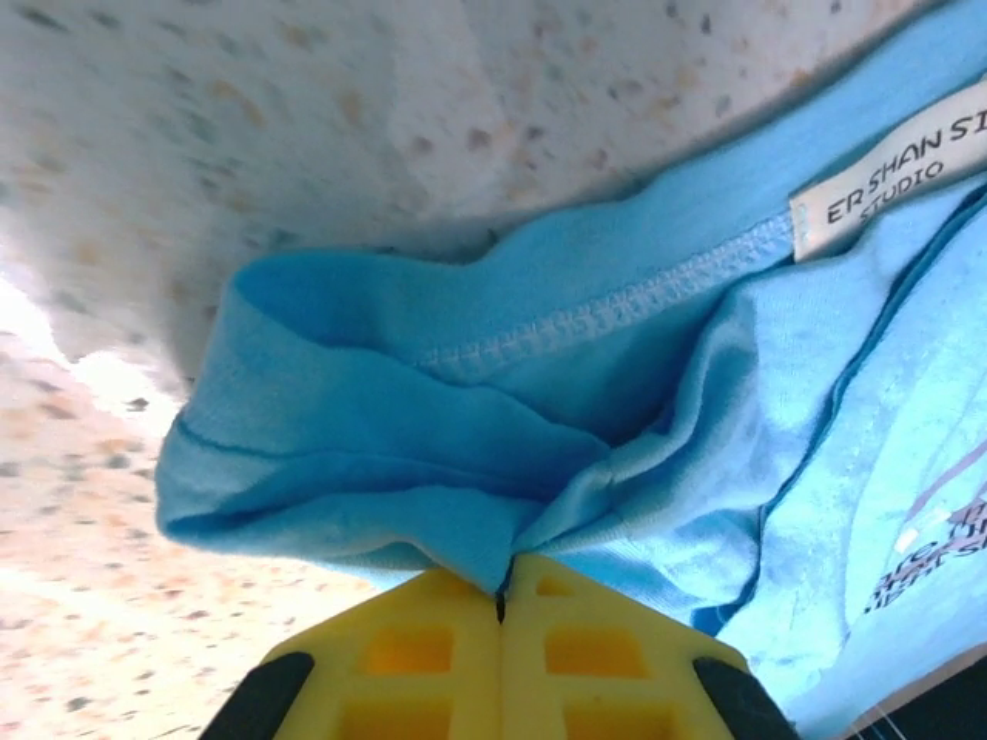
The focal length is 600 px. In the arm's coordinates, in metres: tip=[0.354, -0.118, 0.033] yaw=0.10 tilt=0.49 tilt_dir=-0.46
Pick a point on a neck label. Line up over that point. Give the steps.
Neck label: at (895, 176)
Spot straight below the gripper: (452, 486)
Offset right in the picture: about 0.079 m
Offset up in the picture: about 0.045 m
Picture right, in the arm's axes = (cos(yaw), sin(yaw)) = (cos(0.10), sin(0.10)) = (0.995, 0.100)
Picture up, in the arm's axes = (-sin(yaw), cos(yaw)) = (-0.100, 0.995)
Move = offset right * picture right + offset up * picture up = 0.079 * (0.995, 0.100) + 0.045 * (-0.100, 0.995) = (0.074, 0.053) m
Target = tip + move = (0.354, -0.118) + (0.074, 0.053) = (0.428, -0.065) m
Distance to move = sqrt(0.074^2 + 0.053^2) = 0.091 m
Lined up to begin with (within 0.02 m)? 0.091 >= 0.02, so no
